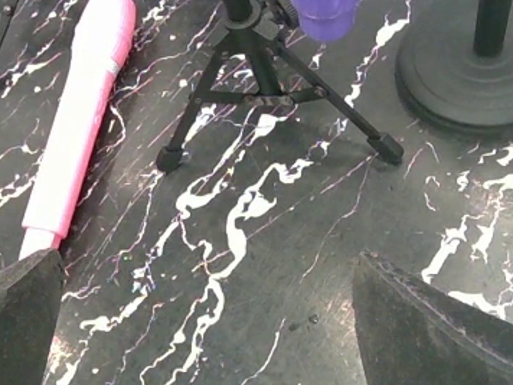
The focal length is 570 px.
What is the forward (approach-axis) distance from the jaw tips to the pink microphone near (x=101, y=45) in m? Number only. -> 0.281
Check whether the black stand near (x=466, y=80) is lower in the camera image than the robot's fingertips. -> no
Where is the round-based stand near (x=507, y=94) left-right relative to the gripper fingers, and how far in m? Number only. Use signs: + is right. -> 0.180
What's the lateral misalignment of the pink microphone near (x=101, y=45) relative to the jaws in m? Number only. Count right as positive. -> -0.082
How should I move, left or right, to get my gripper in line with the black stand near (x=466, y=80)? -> right
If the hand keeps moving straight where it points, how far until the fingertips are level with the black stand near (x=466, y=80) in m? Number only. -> 0.195
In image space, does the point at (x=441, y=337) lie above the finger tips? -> no
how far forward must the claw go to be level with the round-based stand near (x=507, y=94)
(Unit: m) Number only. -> 0.180
